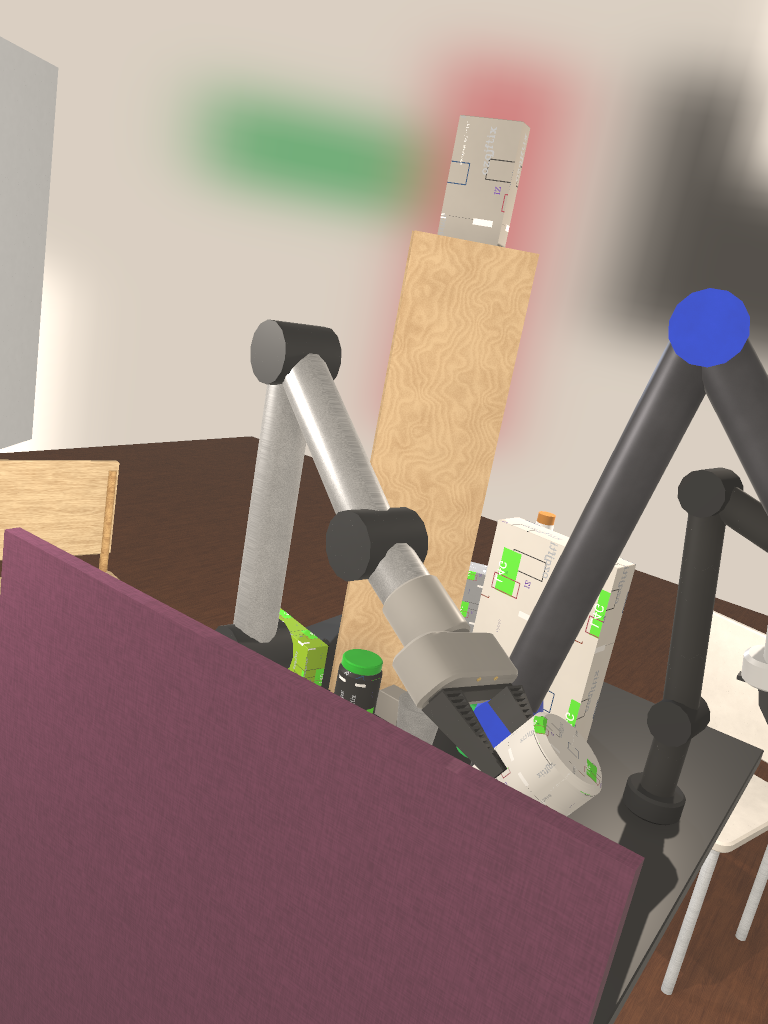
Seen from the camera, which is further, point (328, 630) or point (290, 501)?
point (328, 630)

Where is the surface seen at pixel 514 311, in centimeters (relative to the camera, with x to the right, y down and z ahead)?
(18.4, -28.2, 118.4)

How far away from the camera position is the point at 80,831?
99.3 centimetres

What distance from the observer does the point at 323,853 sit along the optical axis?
773 millimetres

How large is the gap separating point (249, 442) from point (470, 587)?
602.5cm

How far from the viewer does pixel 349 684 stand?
1.255 meters

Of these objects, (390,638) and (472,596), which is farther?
(472,596)

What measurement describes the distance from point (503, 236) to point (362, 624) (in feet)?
2.034

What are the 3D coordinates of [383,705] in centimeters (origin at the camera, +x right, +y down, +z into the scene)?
(-0.1, 29.8, 129.7)

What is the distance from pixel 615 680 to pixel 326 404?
331.6 centimetres

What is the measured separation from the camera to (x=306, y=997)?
809 millimetres

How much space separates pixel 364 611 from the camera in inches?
51.72

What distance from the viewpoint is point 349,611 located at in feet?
4.314

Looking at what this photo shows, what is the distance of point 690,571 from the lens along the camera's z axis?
3.632ft

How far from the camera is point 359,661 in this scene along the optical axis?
1.262 metres

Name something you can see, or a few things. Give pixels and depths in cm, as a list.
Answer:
- box (483,179): 120.2 cm

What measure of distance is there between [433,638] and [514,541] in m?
0.511

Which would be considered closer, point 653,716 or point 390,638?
point 653,716
